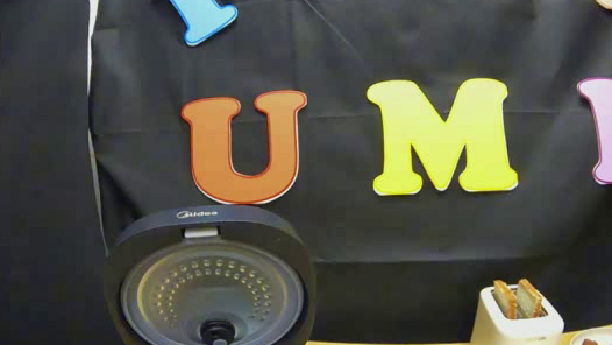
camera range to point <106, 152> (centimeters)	89.0
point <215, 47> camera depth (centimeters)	87.3
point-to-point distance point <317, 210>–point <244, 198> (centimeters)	16.8
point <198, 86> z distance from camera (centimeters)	87.9
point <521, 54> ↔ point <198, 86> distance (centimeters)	79.6
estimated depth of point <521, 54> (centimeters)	73.8
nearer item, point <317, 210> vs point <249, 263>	point <249, 263>
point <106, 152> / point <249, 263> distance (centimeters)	71.9
